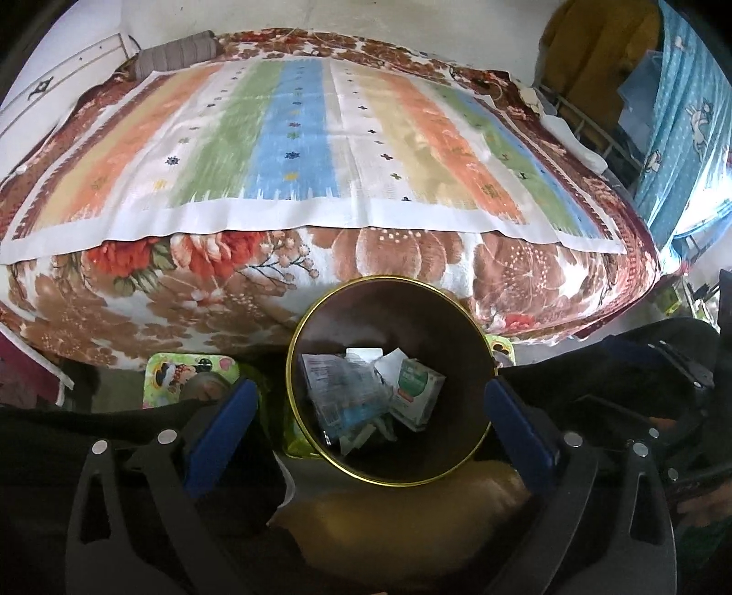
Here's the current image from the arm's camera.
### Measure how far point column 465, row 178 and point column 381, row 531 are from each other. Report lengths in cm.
Approx. 52.3cm.

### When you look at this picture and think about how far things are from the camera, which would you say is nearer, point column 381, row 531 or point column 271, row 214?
Point column 381, row 531.

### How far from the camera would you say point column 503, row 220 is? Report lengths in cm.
Approx. 39.6cm.

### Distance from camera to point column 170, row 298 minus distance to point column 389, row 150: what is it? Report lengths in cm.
Approx. -12.6cm.

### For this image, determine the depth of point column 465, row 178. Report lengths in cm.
Approx. 43.6cm.

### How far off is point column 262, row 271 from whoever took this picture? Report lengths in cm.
Approx. 29.7cm.

